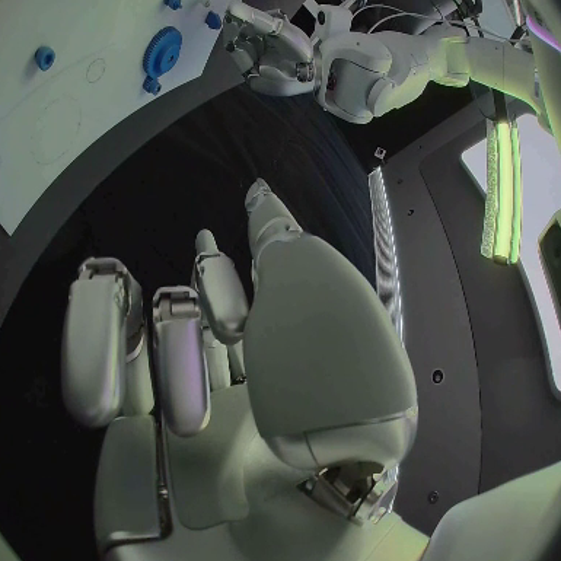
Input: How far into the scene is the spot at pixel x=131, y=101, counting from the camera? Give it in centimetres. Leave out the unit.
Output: 17.4
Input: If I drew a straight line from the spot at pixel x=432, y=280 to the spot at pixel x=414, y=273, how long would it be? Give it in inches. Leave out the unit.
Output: 7.3
